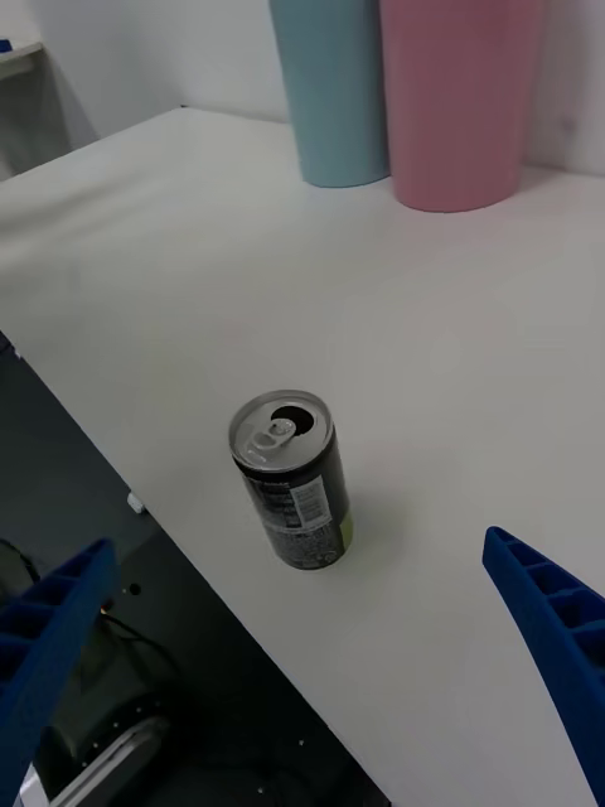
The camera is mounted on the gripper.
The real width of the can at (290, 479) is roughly 5 cm.
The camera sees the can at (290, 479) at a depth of 23 cm.
